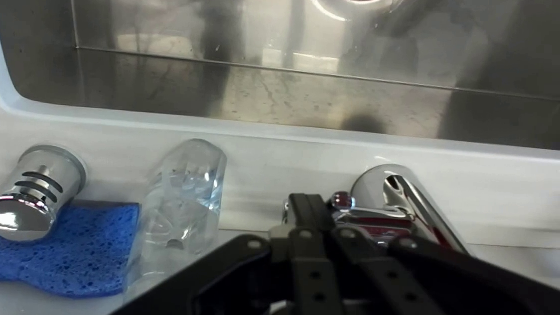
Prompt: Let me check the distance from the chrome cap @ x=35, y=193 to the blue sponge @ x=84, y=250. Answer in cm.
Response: 4.8 cm

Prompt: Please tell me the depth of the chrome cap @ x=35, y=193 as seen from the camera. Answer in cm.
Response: 22.1 cm

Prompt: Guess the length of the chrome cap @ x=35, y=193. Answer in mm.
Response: 69 mm

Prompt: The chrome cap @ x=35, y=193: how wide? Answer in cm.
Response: 4.0 cm

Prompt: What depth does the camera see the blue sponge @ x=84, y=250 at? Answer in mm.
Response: 239 mm

